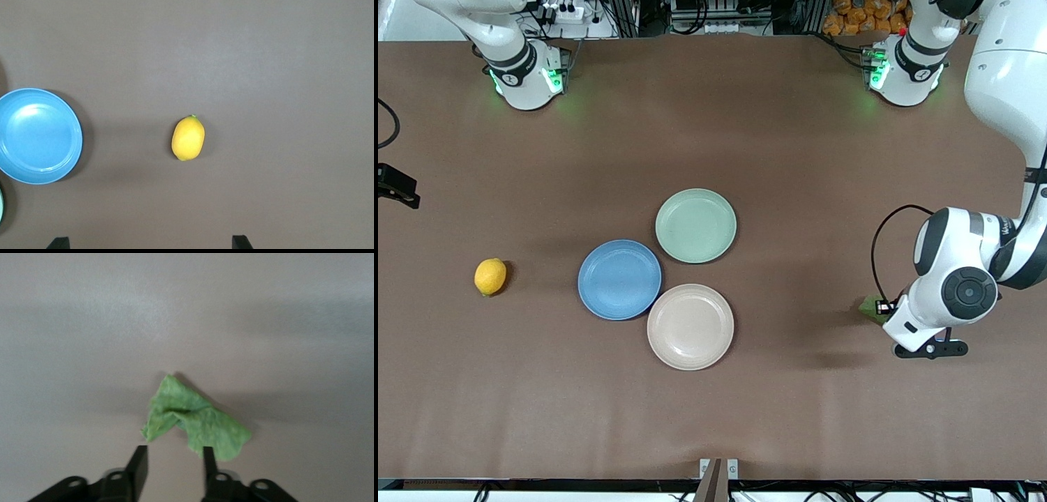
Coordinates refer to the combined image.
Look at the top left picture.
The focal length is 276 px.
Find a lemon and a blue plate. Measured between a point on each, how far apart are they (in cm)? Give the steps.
Lemon: pixel (188, 137), depth ~ 49.9 cm
Blue plate: pixel (33, 135), depth ~ 57.2 cm
Gap across the image ~ 31.9 cm
Depth gap = 57.2 - 49.9 = 7.3 cm
Distance = sqrt(gap across the image**2 + depth gap**2) = sqrt(31.9**2 + 7.3**2) = 32.7 cm
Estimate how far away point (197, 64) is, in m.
0.555
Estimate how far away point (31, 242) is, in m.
0.622
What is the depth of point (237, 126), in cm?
57.5
